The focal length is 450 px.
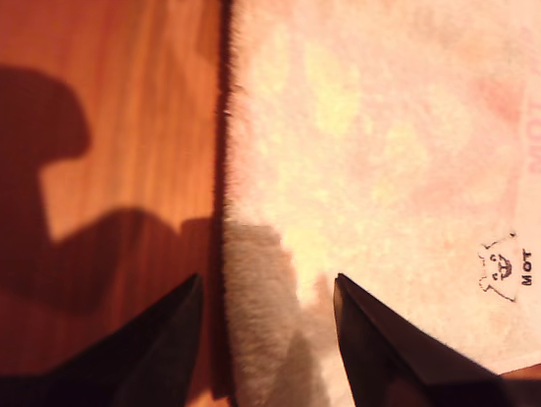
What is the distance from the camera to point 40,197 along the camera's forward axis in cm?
13.7

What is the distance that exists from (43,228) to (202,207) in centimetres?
5.2

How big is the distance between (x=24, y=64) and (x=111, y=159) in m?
0.038

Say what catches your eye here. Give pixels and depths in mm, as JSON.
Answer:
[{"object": "small printed logo", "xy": [503, 269], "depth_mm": 246}]

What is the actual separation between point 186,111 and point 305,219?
63 millimetres

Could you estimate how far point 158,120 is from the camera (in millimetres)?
157

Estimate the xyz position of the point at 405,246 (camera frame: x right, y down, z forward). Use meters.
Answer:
(0.063, 0.020, 0.209)

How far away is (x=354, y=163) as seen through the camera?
0.644 ft

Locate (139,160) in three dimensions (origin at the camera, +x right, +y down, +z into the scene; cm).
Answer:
(-4.5, -1.5, 15.3)

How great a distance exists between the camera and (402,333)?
96 mm

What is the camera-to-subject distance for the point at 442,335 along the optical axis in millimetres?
221

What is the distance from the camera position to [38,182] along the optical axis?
0.448ft

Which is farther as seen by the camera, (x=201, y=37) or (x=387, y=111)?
(x=387, y=111)

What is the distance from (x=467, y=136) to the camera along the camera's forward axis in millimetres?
236

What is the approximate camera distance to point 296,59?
186 mm

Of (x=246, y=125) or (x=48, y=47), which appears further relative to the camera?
(x=246, y=125)

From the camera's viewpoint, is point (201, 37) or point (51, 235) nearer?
point (51, 235)

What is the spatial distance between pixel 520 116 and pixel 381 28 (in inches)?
4.40
